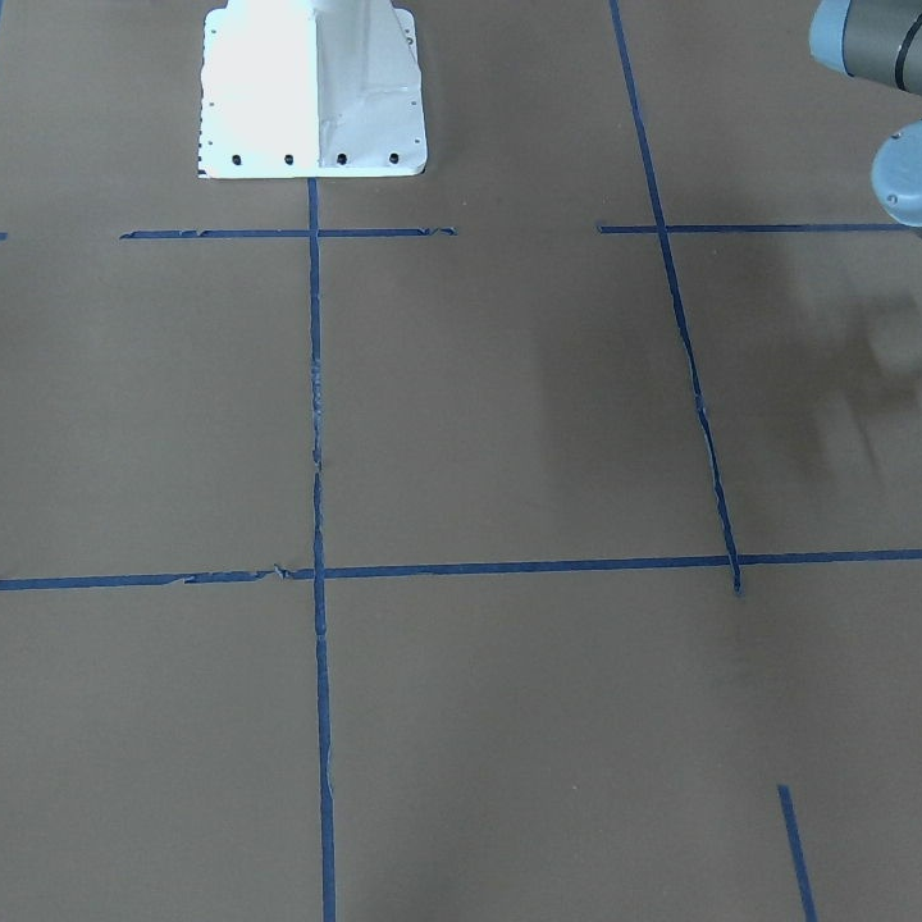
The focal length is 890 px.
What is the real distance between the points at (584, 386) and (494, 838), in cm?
45.2
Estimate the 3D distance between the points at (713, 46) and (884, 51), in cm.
41.3
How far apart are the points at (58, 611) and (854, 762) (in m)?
0.72
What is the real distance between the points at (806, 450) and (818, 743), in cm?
29.5
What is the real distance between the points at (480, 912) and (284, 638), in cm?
28.0
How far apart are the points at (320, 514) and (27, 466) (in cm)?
28.9
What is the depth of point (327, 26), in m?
0.92
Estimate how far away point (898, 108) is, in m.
1.12
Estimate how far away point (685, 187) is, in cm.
105.2
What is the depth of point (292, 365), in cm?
92.2
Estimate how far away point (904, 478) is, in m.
0.90
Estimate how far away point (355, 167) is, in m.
1.02
